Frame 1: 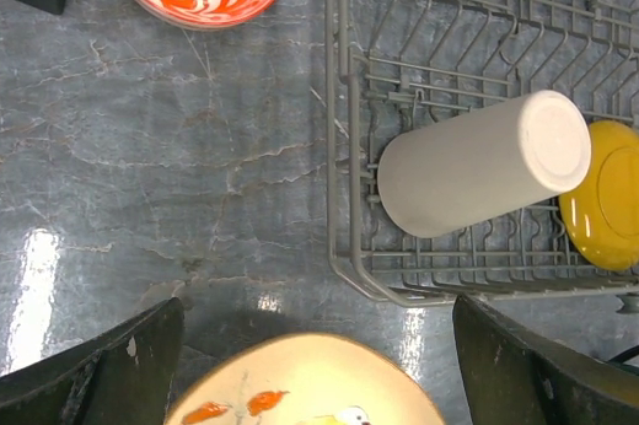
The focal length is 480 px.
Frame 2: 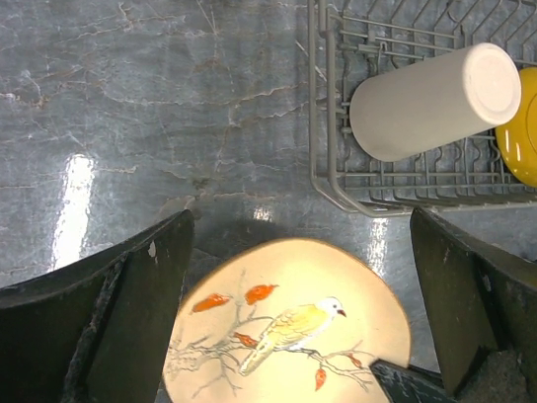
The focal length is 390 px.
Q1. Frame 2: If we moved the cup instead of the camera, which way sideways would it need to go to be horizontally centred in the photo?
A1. Left.

